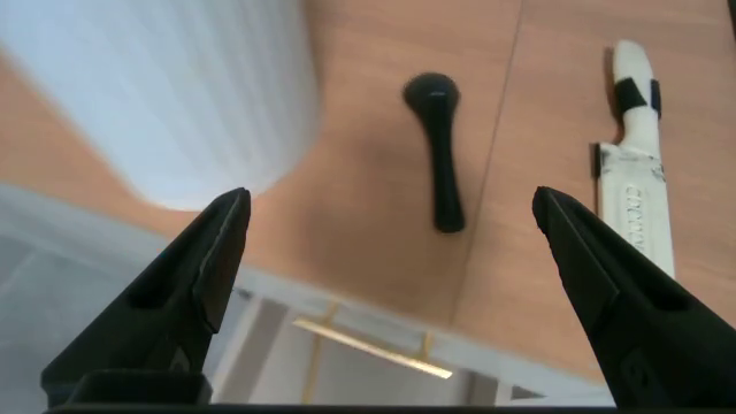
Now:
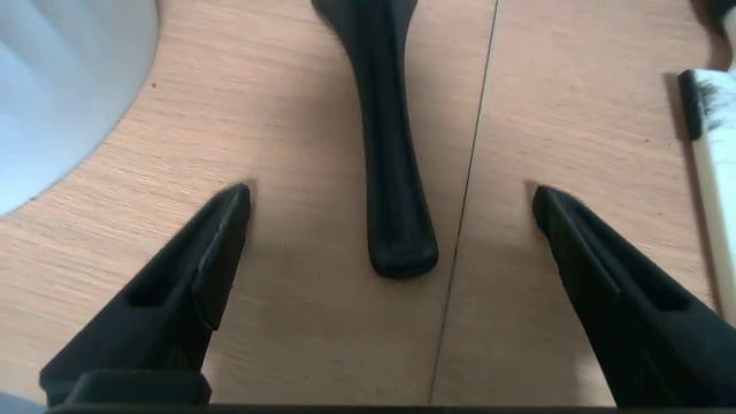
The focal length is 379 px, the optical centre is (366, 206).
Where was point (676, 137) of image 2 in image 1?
[591, 176]
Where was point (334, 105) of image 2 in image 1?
[414, 149]
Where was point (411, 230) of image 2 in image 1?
[453, 211]
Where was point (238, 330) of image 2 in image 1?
[370, 252]
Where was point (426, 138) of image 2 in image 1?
[461, 169]
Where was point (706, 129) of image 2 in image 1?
[602, 173]
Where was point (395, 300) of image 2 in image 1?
[444, 244]
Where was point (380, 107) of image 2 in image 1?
[440, 153]
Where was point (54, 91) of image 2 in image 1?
[294, 137]
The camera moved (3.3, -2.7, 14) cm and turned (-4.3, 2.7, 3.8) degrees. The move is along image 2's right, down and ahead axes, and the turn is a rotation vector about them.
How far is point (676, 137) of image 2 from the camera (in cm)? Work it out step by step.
In image 1: (591, 176)
Lens distortion: small
Corrected for the turn = (591, 176) rotated by (4.3, -2.7, -3.8) degrees = (566, 134)
Disparity in x = 566 − 676 = -110 px
Pixels from centre = 566 − 366 = 200 px
Depth = (focal length × move right − pixels from centre × move ahead) / disparity = (379 × 3.3 − 200 × 14) / (-110) = (1250.7 − 2800) / (-110) = -1549.3 / (-110) = 14.1 cm
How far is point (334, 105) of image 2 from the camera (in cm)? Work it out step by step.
In image 1: (414, 149)
Lens distortion: small
Corrected for the turn = (414, 149) rotated by (4.3, -2.7, -3.8) degrees = (392, 117)
Disparity in x = 392 − 334 = 58 px
Pixels from centre = 392 − 366 = 26 px
Depth = (focal length × move right − pixels from centre × move ahead) / disparity = (379 × 3.3 − 26 × 14) / 58 = (1250.7 − 364) / 58 = 886.7 / 58 = 15.3 cm
